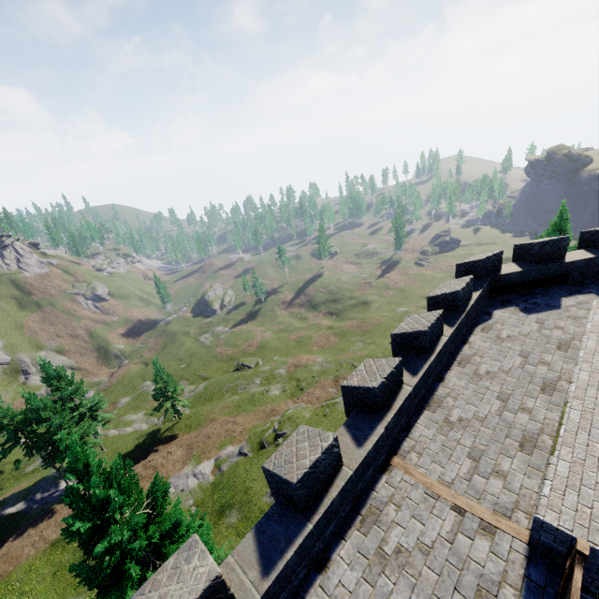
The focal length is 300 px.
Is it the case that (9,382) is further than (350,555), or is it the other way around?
(9,382)

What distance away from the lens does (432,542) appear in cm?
606

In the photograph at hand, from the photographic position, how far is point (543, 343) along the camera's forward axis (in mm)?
10289

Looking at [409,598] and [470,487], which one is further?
[470,487]

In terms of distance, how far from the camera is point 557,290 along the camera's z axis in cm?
1285

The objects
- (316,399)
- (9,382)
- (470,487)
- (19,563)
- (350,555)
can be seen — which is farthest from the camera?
(9,382)

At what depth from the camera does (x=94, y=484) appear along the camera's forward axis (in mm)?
10258

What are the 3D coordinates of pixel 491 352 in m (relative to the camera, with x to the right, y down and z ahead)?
(6.68, 1.84, 10.40)

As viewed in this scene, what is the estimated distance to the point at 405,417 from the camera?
8328 mm

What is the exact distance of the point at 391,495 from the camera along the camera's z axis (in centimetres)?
700

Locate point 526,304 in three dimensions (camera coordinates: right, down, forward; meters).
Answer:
(9.42, 0.21, 12.43)

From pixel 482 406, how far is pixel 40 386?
3205 inches

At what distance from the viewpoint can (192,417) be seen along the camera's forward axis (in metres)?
42.1

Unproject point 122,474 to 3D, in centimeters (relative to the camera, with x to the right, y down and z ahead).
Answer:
(-677, 670, 1143)

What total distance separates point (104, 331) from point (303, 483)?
8826cm

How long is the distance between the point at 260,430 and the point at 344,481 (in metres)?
27.8

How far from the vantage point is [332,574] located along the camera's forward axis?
5.92m

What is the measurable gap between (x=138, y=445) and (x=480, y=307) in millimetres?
43528

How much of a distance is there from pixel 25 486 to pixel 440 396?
49837mm

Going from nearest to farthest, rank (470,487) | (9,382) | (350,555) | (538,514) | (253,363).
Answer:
(538,514), (350,555), (470,487), (253,363), (9,382)

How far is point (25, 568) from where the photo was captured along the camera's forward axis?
25.1 m

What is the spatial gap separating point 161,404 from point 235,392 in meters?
12.4

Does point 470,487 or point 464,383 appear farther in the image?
point 464,383
